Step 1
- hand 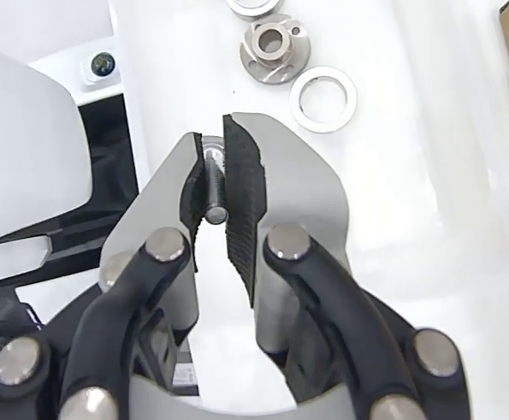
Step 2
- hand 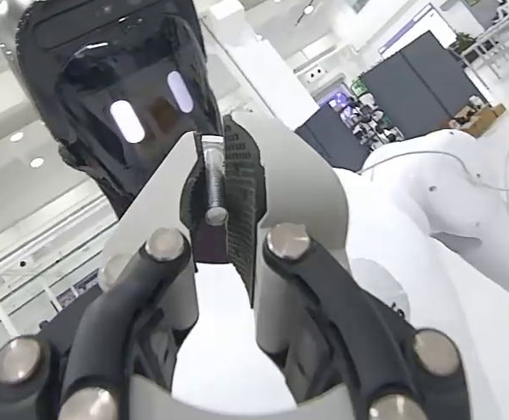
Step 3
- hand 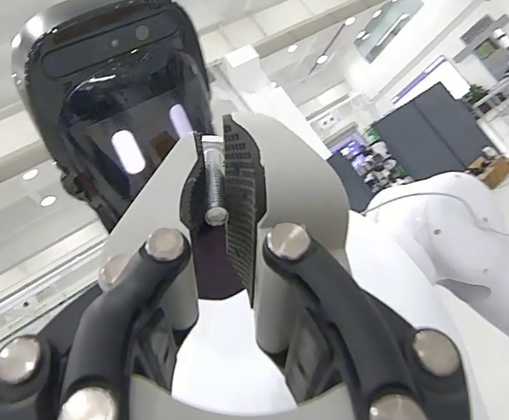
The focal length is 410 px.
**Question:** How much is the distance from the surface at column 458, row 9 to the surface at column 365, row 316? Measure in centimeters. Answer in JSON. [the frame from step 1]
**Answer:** {"value_cm": 30.1}

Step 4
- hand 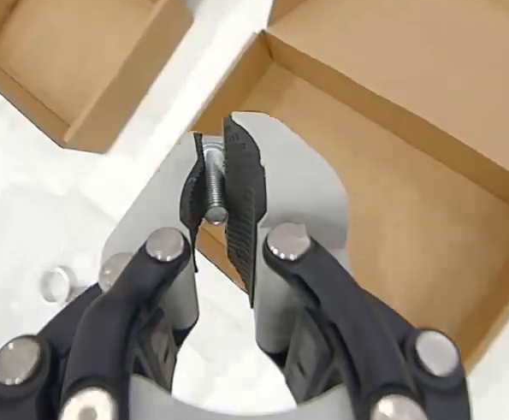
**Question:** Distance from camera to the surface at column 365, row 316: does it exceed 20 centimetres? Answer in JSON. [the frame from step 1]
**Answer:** {"value": false}

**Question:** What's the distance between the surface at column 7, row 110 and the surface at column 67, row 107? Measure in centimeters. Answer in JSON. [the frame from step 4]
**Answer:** {"value_cm": 11.1}

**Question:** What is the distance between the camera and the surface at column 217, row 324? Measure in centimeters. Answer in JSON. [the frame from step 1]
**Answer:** {"value_cm": 34.6}

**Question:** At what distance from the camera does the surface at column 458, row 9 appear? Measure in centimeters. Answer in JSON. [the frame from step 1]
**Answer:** {"value_cm": 28.8}

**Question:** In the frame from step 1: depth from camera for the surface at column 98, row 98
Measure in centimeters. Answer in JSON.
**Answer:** {"value_cm": 67.9}

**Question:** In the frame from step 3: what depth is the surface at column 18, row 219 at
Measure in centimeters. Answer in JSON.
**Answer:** {"value_cm": 569.6}

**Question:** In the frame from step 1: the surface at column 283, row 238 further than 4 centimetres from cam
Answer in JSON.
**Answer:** {"value": true}

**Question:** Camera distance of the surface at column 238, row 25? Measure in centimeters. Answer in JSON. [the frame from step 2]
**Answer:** {"value_cm": 484.2}

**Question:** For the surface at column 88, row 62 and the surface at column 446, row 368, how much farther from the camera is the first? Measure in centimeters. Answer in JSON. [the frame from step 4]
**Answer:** {"value_cm": 46.4}

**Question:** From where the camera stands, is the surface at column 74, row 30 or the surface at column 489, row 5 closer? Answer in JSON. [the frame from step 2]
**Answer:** {"value": "surface at column 74, row 30"}

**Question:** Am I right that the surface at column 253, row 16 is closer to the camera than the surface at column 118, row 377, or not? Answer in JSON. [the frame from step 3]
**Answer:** {"value": false}

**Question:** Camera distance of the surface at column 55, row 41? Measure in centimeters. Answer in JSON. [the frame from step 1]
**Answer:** {"value_cm": 111.2}

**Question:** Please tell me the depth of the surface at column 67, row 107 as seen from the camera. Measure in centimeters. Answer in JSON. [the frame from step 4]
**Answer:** {"value_cm": 54.2}

